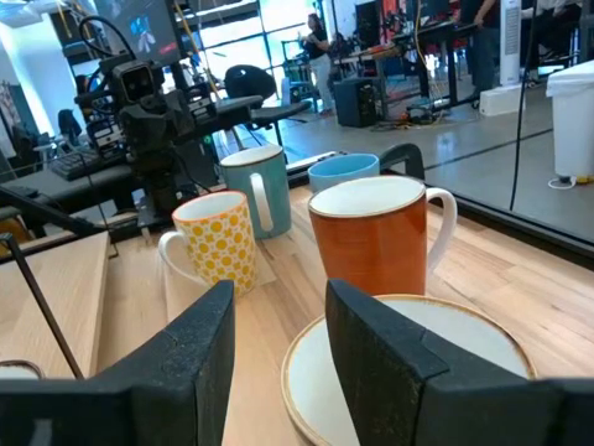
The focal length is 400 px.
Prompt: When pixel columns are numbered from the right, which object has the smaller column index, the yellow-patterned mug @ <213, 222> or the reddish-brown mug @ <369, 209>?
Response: The reddish-brown mug.

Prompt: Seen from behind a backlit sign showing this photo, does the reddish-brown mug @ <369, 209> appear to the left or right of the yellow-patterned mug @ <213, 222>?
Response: Left.

